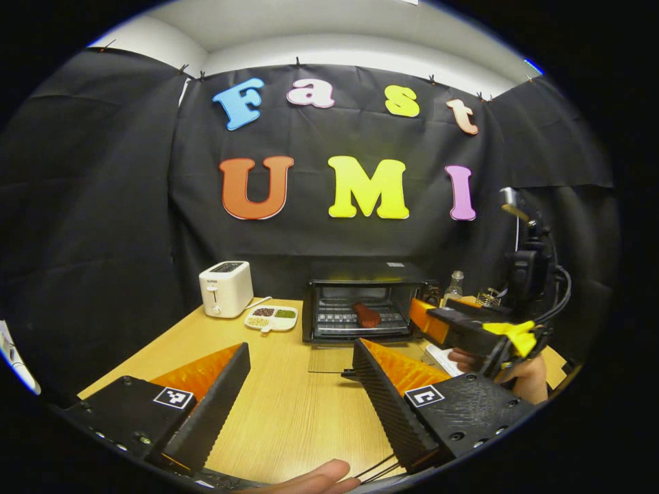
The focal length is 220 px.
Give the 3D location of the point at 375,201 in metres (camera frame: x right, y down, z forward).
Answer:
(0.188, -0.206, 0.846)

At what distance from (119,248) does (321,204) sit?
774mm

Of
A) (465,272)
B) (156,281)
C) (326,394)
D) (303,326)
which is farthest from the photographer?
(465,272)

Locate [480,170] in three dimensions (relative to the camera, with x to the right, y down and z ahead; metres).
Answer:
(0.754, -0.420, 0.822)

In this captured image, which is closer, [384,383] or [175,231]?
[384,383]

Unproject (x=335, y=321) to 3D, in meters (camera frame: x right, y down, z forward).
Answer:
(0.019, 0.217, 0.535)

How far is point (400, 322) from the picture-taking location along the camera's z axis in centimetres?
52.6

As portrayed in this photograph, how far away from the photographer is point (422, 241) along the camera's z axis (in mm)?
856

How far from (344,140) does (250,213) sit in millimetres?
518

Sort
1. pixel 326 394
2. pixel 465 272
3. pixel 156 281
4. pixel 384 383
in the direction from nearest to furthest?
pixel 384 383, pixel 326 394, pixel 156 281, pixel 465 272

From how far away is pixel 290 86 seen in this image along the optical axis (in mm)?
748

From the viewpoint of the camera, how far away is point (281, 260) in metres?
0.82

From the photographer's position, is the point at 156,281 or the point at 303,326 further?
the point at 156,281

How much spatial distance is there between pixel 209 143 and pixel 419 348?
110.7 cm

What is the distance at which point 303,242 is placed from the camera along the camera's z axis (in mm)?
822

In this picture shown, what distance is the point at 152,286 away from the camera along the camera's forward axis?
24.50 inches

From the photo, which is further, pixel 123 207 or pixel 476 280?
pixel 476 280

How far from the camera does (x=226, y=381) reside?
86 millimetres

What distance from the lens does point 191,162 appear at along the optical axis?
2.302 ft

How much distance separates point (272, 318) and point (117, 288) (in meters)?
0.57

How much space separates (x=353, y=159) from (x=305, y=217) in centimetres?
33.7

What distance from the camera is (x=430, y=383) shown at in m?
0.08

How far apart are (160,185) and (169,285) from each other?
0.47m
